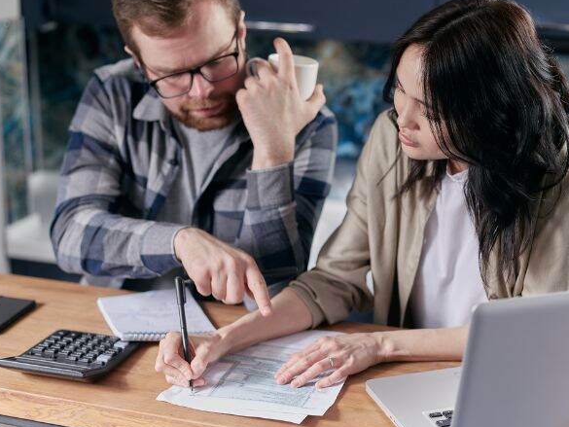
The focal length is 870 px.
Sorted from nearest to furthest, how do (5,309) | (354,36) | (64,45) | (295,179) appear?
(5,309) → (295,179) → (354,36) → (64,45)

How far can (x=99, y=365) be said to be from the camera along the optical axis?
4.32 feet

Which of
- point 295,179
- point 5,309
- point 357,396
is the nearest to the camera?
point 357,396

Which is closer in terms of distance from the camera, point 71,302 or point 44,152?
point 71,302

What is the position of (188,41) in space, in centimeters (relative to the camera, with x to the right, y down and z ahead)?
(-18, -33, 167)

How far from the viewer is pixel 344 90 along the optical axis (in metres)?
2.91

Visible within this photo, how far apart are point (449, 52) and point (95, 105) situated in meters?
0.84

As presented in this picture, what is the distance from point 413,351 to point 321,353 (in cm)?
16

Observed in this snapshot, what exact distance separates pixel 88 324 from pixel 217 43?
23.3 inches

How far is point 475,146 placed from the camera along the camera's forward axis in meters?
1.40

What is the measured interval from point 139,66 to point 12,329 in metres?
0.60

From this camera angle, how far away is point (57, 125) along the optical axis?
320 centimetres

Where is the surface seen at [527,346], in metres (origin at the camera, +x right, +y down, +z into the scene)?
(0.28, 0.15, 1.00)

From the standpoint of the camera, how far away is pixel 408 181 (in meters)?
1.60

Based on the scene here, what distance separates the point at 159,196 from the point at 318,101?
0.39m

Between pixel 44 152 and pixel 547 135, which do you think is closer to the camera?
pixel 547 135

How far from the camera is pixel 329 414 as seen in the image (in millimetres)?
1239

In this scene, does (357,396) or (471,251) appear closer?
(357,396)

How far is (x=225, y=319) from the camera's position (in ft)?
5.06

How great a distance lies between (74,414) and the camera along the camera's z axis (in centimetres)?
126

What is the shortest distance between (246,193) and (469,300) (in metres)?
0.51

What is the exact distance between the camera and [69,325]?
1.50m

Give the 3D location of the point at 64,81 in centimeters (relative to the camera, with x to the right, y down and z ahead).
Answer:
(-79, -48, 315)
